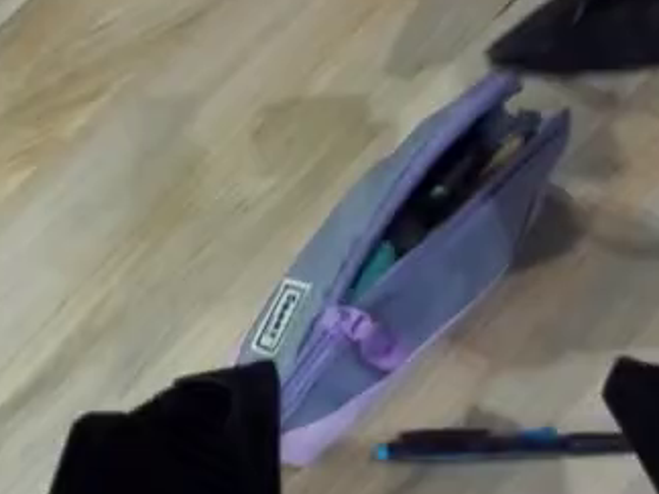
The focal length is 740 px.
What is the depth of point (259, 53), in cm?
45.3
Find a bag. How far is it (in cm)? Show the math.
Location: (409, 251)
Edge pixels: (341, 201), (456, 319)
Size in pixels = √((456 - 341)² + (319 - 201)²) = 165 px
Real size ≈ 8.2 cm
Depth = focal length × real size / size in pixels = 740 × 8.2 / 165 = 36.8 cm
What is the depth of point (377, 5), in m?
0.455
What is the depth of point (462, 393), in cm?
40.1
